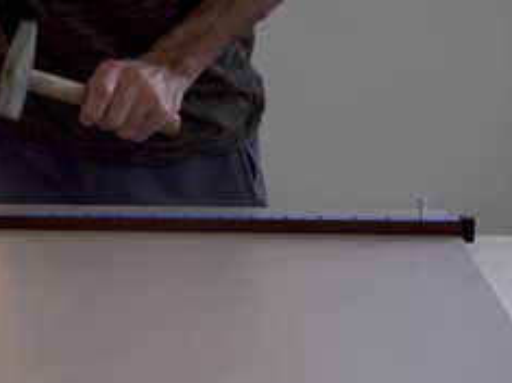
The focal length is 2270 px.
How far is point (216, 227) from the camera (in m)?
3.27
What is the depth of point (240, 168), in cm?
375.9
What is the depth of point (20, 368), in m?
2.74
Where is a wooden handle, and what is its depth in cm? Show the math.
Pixel: (79, 94)
Opposite edges: (31, 79), (179, 129)
Span in the image = sqrt((179 - 31)^2 + (129 - 79)^2) = 156 px
True span ≈ 23.0 cm
Distance from the camera = focal length * true span / span in the image = 2270 * 23.0 / 156 = 334.7 cm
